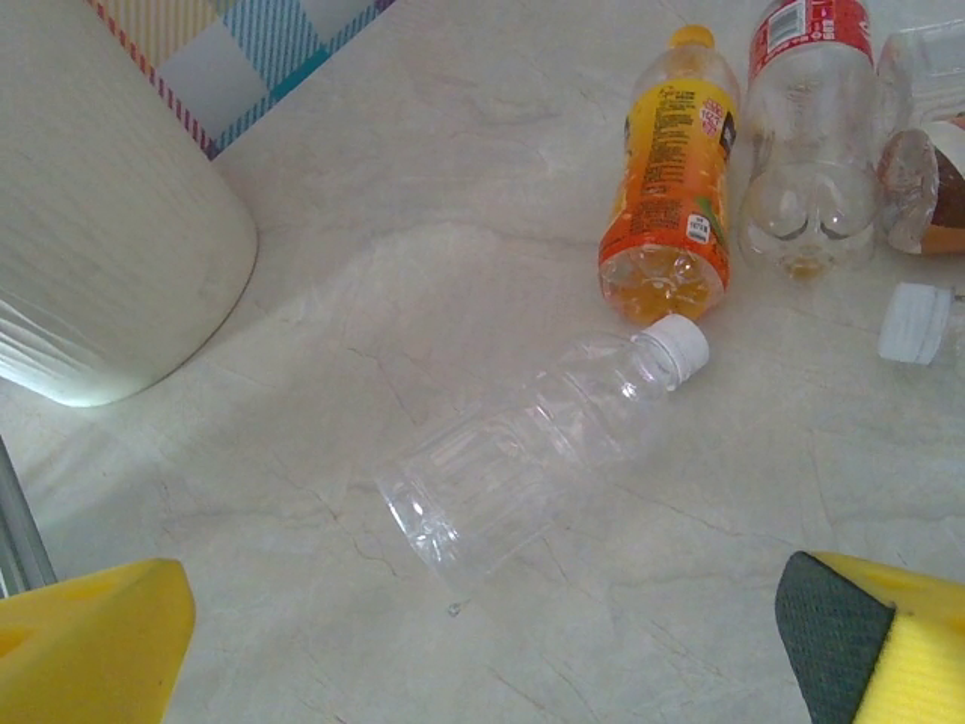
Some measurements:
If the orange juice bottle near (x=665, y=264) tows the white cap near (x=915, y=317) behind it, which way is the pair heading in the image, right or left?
Left

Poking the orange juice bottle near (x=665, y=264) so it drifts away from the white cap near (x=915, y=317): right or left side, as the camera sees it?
Right

